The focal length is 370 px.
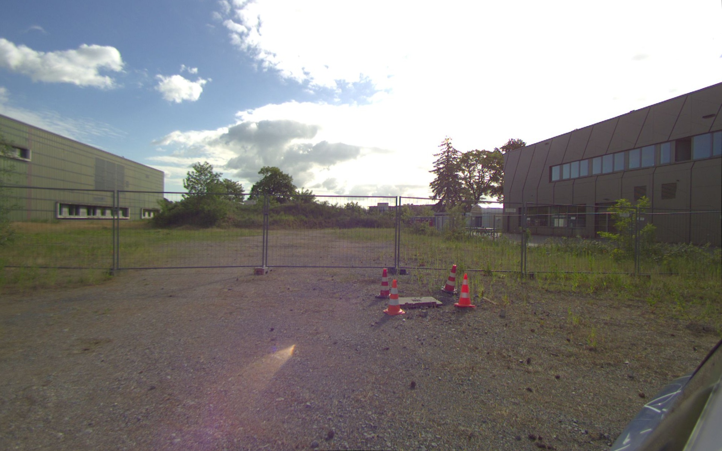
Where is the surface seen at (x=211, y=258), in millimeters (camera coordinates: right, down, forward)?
(-4855, 1180, 12488)

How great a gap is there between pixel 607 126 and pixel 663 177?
693cm

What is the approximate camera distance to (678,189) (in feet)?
84.9

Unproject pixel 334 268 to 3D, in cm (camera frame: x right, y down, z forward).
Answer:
(-61, 127, 1029)

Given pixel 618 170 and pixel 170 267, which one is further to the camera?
pixel 618 170

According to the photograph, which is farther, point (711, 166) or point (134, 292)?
point (711, 166)

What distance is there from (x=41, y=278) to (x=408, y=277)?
7.91 meters

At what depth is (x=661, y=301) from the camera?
7199 millimetres

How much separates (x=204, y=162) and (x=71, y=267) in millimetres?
37473

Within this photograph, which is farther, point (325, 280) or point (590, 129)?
point (590, 129)

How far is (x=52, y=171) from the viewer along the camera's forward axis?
42294mm

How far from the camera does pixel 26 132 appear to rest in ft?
125

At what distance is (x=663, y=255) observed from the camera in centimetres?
1263

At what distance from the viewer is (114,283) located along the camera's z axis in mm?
7853

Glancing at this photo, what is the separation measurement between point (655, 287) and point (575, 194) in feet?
102

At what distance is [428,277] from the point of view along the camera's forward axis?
8742 millimetres

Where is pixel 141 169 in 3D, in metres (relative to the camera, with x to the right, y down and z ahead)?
(-37.78, -8.71, 65.70)

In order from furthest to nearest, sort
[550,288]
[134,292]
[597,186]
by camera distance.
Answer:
[597,186]
[550,288]
[134,292]

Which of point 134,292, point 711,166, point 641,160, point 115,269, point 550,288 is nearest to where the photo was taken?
point 134,292

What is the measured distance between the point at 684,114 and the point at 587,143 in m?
8.78

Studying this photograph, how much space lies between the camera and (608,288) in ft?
27.4

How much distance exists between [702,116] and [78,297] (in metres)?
33.6

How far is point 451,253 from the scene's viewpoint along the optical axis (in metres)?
16.1
